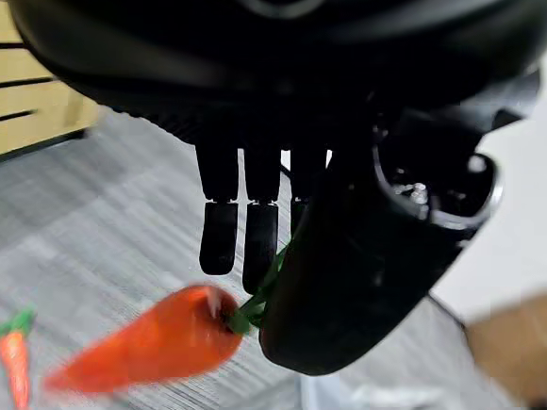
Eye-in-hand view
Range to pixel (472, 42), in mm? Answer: Pixel (472, 42) is at a depth of 42 mm.
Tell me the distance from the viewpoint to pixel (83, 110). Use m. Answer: Seen from the camera, pixel (83, 110) lies at a depth of 0.889 m.
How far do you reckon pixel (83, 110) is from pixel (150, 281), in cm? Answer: The straight-line distance between pixel (83, 110) and pixel (150, 281) is 53.0 cm.
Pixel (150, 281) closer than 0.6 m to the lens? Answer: No
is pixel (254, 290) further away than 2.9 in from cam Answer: Yes
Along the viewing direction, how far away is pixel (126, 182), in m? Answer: The z-distance from the camera to pixel (126, 182) is 1.033 m.
